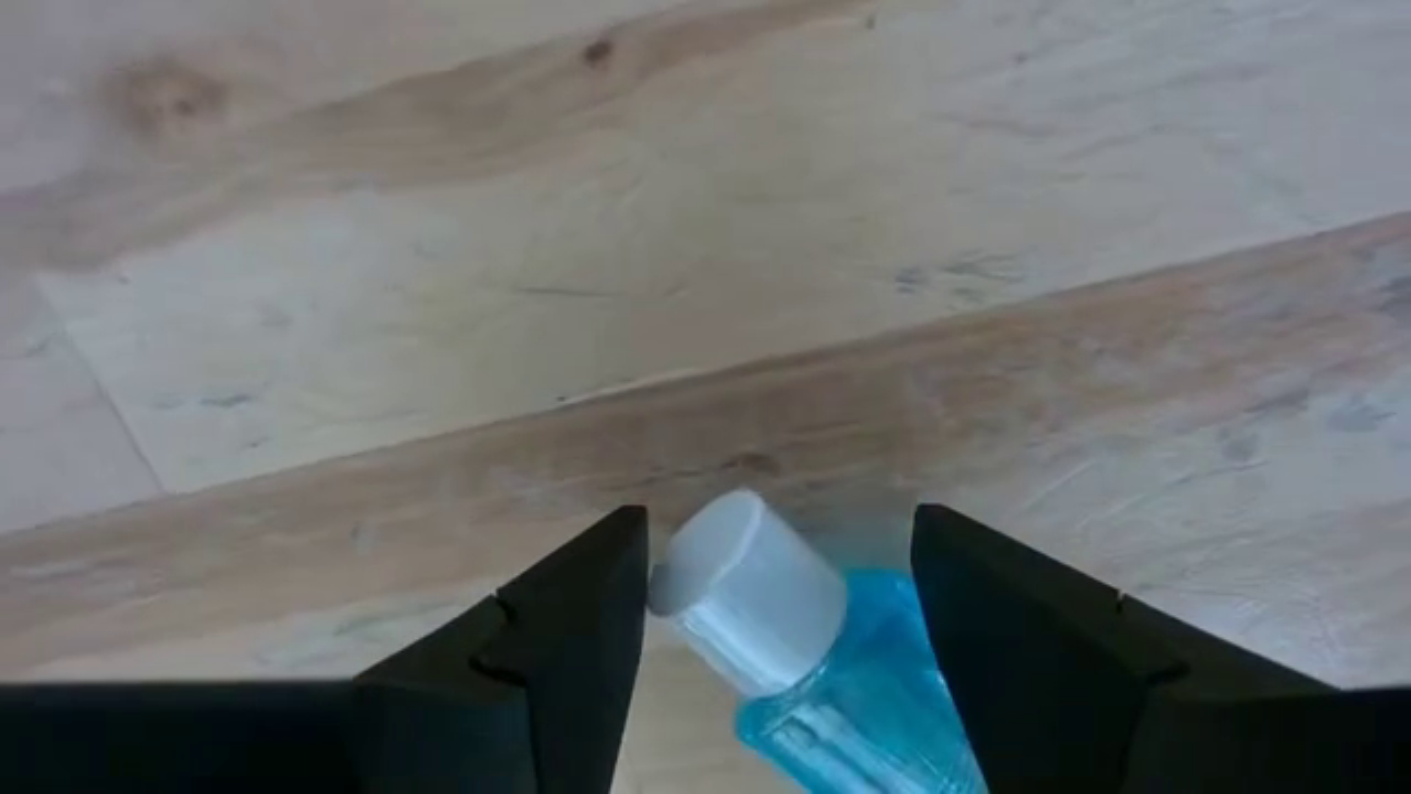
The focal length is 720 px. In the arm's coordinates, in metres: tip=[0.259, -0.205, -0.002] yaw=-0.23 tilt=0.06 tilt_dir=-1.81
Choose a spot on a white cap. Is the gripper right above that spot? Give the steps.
White cap: pixel (746, 592)
Where the gripper would land: (777, 528)
Gap right in the picture ≈ -0.005 m
Gap up in the picture ≈ -0.002 m
Picture right, in the arm's axes = (cos(yaw), sin(yaw)) = (cos(-0.23), sin(-0.23)) = (0.974, -0.228)
Picture up, in the arm's axes = (-sin(yaw), cos(yaw)) = (0.228, 0.974)
Move = gap right × picture right + gap up × picture up = -0.005 × (0.974, -0.228) + (-0.002) × (0.228, 0.974) = (-0.005, -0.001) m
Goal = tip + move = (0.259, -0.205) + (-0.005, -0.001) = (0.254, -0.206) m
Distance to move = √((-0.005)² + (-0.001)²) = 0.005 m
Lined up (within 0.02 m)? 0.005 < 0.02, so yes
